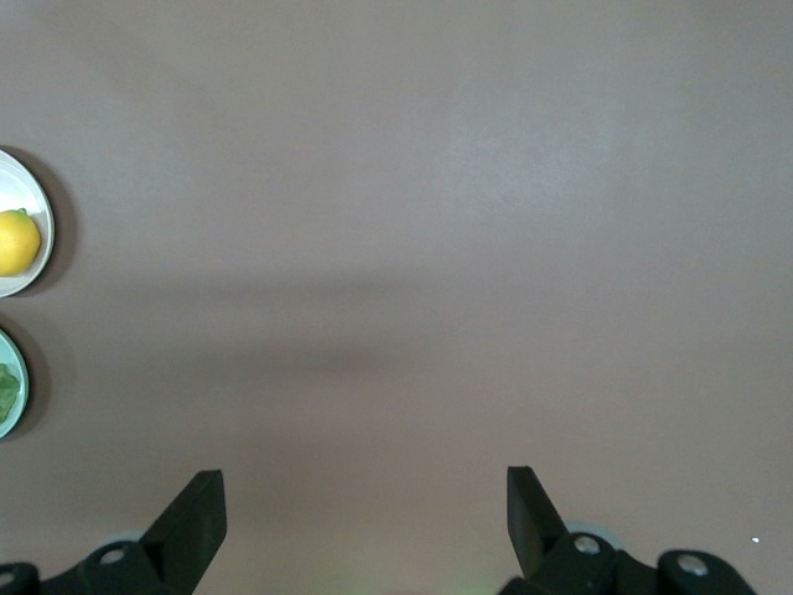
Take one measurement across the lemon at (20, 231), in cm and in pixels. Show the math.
True size: about 8.1 cm
Edge pixels: (20, 208), (20, 273)
Size in pixels = 273 - 208 = 65 px
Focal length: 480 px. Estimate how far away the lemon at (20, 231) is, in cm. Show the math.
Distance = focal length * true size / size in pixels = 480 * 8.1 / 65 = 59.8 cm
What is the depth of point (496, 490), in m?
0.66
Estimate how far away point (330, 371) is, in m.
0.64
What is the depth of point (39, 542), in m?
0.71
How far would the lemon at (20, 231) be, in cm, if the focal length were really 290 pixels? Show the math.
Distance = focal length * true size / size in pixels = 290 * 8.1 / 65 = 36.1 cm
